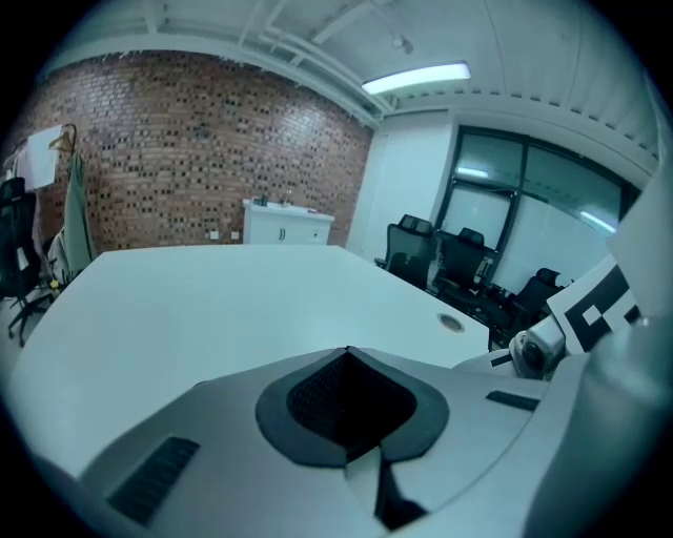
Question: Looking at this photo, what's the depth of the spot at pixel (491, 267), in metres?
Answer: 1.604 m

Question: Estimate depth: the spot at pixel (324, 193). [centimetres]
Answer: 226.7 cm

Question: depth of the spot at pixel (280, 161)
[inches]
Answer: 65.6 in

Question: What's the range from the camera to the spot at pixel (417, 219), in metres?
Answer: 1.474 m

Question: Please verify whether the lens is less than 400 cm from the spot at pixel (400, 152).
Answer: yes

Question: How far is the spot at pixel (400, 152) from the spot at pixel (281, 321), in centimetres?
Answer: 273.8 cm

